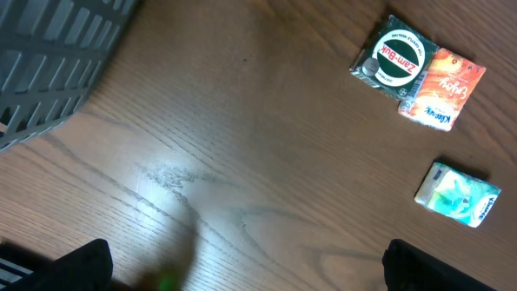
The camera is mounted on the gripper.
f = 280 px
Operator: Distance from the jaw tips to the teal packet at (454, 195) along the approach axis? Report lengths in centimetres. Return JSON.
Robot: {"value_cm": 19.6}
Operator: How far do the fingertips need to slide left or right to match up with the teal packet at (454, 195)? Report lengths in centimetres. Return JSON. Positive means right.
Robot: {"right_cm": 23.8}
